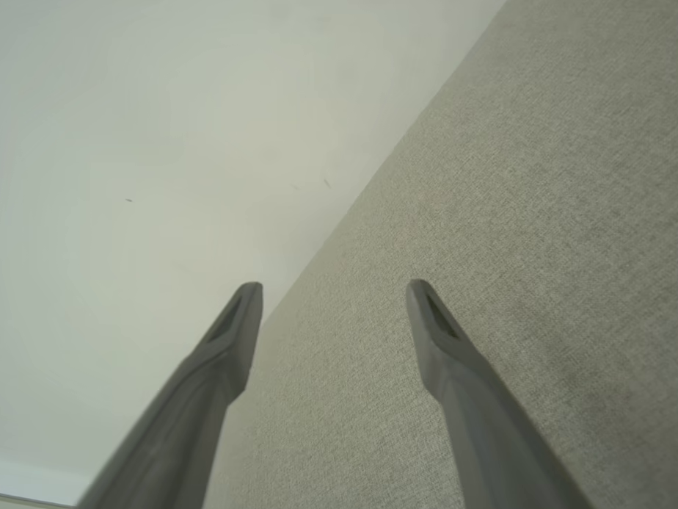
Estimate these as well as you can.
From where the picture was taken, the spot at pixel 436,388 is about 8 centimeters away.
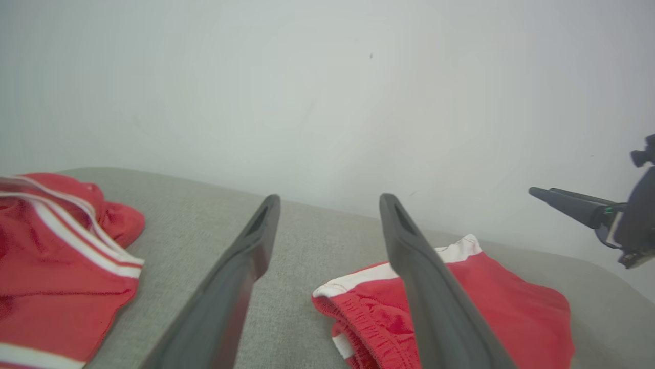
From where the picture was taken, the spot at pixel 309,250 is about 30 centimeters away.
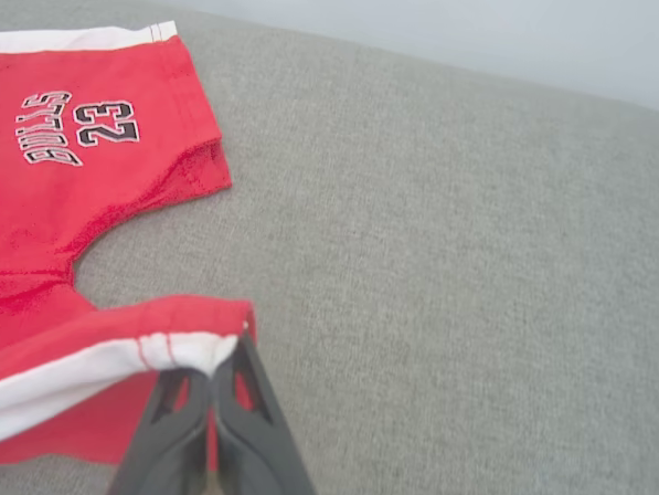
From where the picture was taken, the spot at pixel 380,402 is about 23 centimeters away.
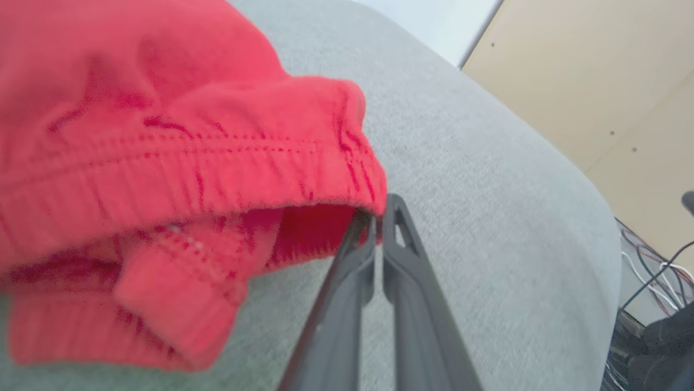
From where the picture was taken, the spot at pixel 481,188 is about 24 centimeters away.
